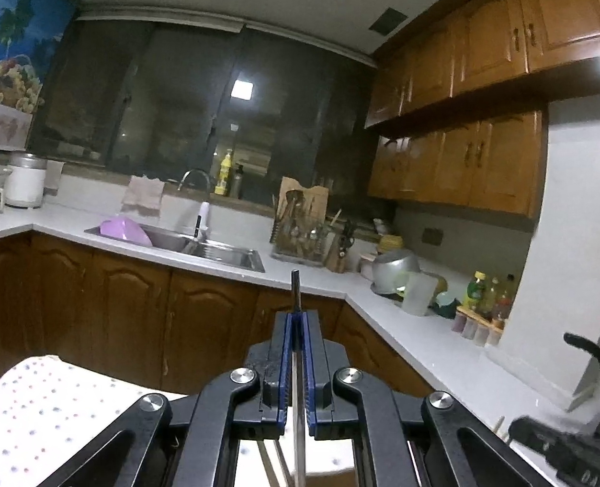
(1) Can you measure point x=103, y=135 to the utensil rack seen at x=303, y=226 in m? Just the number.
Solution: 1.43
(2) Camera distance of the utensil rack seen at x=303, y=226 in m? Just the number.
Solution: 1.53
(3) Estimate the true distance between point x=513, y=346 and point x=107, y=274. Answer in m. Just the number.
Solution: 1.47
(4) Quick one: depth of point x=107, y=274 in m? Just the number.
Solution: 1.00
(5) Distance of point x=208, y=189 relative to point x=341, y=340 in m? Just the number.
Solution: 1.04
(6) What distance is point x=513, y=346 from the camera at in m? Just the number.
Solution: 0.69
(7) Distance of point x=208, y=189 from camera < 0.63 m? True or false?
Solution: False
(8) depth from camera for point x=103, y=135
Answer in m. Just the number.
Solution: 1.51
